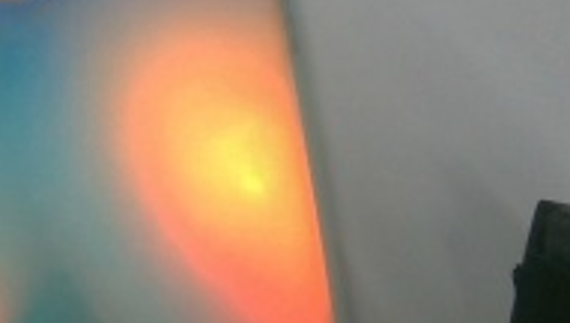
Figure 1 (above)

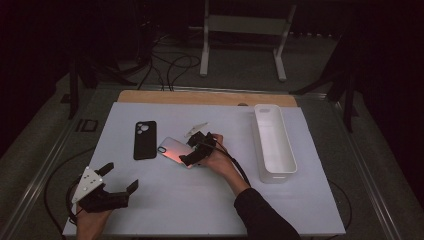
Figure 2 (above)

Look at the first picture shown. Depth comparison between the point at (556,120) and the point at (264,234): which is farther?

the point at (556,120)

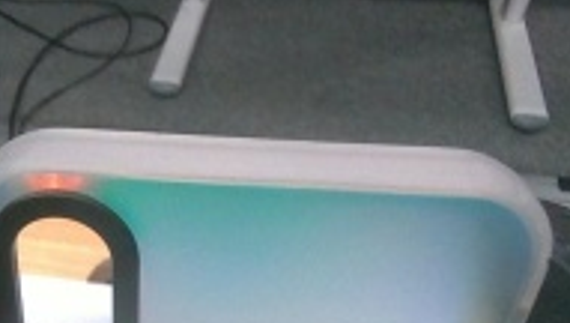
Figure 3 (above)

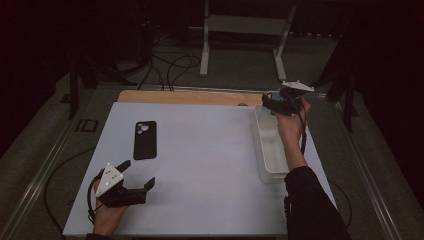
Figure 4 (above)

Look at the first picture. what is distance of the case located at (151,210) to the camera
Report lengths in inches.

~4.7 inches

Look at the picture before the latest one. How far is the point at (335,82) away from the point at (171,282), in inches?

~56.2 inches

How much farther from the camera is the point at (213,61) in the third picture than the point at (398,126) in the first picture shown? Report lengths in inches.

53.9 inches

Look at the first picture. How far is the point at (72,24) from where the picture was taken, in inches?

~5.2 inches

